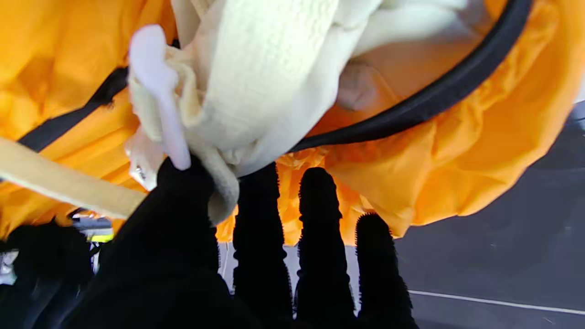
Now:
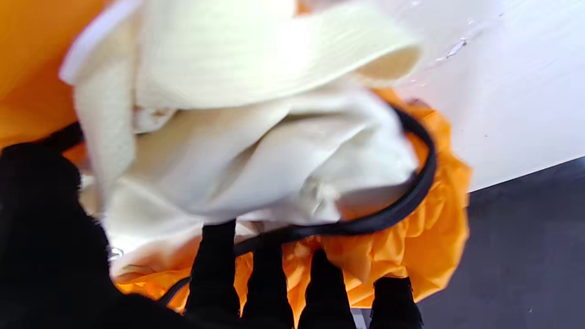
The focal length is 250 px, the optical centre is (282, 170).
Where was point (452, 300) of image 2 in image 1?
[432, 235]
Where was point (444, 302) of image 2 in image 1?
[426, 237]
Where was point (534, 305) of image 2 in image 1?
[500, 240]
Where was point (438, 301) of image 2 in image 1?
[420, 236]
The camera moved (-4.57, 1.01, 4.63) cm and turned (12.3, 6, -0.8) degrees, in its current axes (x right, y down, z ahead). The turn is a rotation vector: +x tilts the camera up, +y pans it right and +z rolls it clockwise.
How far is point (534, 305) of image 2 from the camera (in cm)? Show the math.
Same point in image 1: (500, 240)
Lens distortion: too large to triangulate
Estimated depth ≈ 31.1 cm
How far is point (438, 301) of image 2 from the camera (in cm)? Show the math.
Same point in image 1: (420, 236)
Lens distortion: small
Without the rotation = (420, 236) rotated by (-12.3, -6, 0.8) degrees = (396, 294)
Parallax in x = 396 - 438 = -42 px
Pixels from centre = 396 - 282 = 114 px
Depth = (focal length * move right - pixels from centre * move ahead) / parallax = (250 * (-4.57) - 114 * 4.63) / (-42) = (-1142.5 - 527.82) / (-42) = -1670.32 / (-42) = 39.8 cm
